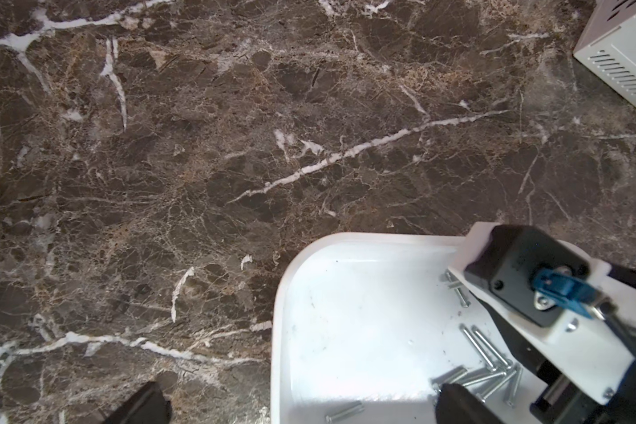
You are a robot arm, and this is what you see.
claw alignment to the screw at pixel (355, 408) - 43 millimetres right, 145 millimetres down.
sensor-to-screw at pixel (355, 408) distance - 245 millimetres.
